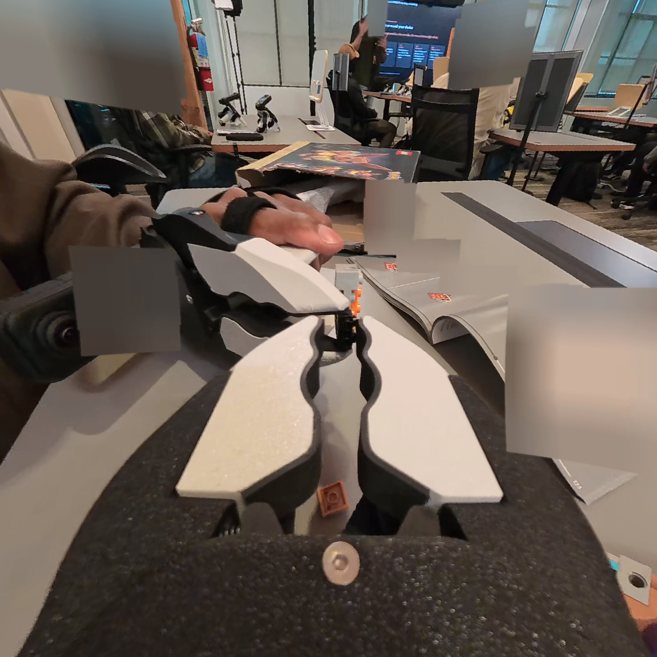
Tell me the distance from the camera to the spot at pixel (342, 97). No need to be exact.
I'd estimate 372 cm.

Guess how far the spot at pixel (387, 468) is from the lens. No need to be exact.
Roughly 7 cm from the viewpoint.

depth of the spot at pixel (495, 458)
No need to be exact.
Maybe 7 cm.

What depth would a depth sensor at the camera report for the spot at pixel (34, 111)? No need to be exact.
Looks like 283 cm.

